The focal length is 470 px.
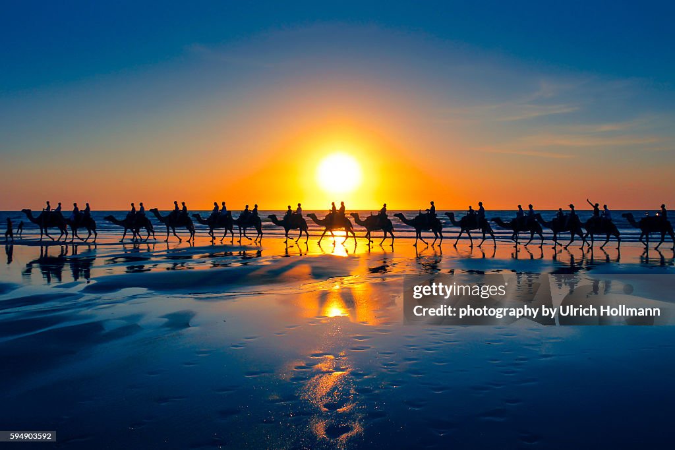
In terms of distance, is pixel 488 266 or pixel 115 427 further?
pixel 488 266

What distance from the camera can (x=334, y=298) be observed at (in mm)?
10297

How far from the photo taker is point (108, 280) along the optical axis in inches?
499

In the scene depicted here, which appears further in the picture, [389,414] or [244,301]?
[244,301]

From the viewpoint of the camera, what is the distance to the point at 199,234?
39031 mm

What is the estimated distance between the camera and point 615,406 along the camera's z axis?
177 inches

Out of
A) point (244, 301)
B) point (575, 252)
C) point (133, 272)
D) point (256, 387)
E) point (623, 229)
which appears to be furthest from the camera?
point (623, 229)

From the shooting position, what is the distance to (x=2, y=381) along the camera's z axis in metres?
5.21

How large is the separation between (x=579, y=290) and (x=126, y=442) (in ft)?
34.5

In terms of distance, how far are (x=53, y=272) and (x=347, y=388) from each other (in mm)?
13022

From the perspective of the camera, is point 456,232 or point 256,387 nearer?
point 256,387

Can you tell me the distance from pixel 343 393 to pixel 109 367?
2939mm

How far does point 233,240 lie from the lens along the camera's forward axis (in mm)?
32625

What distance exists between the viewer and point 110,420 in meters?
4.24

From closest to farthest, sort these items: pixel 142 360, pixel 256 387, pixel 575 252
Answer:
pixel 256 387 → pixel 142 360 → pixel 575 252

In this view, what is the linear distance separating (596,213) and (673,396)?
23590 millimetres

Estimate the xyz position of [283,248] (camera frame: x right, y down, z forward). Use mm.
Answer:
(-2996, 1271, 25688)

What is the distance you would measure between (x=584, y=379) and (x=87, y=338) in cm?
668

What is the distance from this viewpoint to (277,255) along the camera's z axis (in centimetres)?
2055

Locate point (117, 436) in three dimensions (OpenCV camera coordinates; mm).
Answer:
(-1853, 1783, 3930)

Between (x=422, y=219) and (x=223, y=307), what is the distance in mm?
20831

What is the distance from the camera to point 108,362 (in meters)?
5.84

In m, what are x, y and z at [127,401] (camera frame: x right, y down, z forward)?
(-2.09, 1.76, 4.64)
